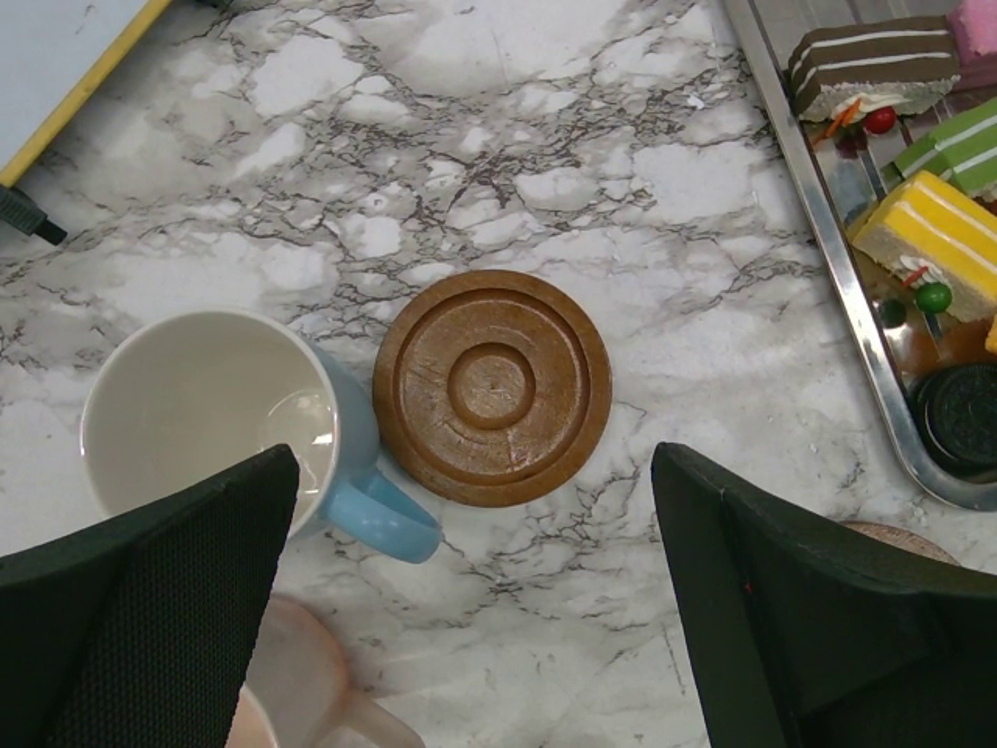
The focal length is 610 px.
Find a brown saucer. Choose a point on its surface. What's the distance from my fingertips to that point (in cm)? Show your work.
Where the fingertips would meet: at (474, 458), depth: about 14.9 cm
Brown saucer: at (493, 381), depth: about 28.4 cm
Ahead = object depth - fingertip depth = 28.4 - 14.9 = 13.5 cm
Right of the fingertips: about 0.2 cm
Down from the fingertips: about -1.9 cm
Straight-line distance = sqrt(ahead^2 + right^2 + down^2) = sqrt(13.5^2 + 0.2^2 + (-1.9)^2) = 13.6 cm
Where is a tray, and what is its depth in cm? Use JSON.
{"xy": [838, 187], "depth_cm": 29.4}
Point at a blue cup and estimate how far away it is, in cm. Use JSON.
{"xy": [209, 388], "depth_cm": 23.6}
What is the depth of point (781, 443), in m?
0.282
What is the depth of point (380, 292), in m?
0.297
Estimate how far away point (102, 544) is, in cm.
8.5
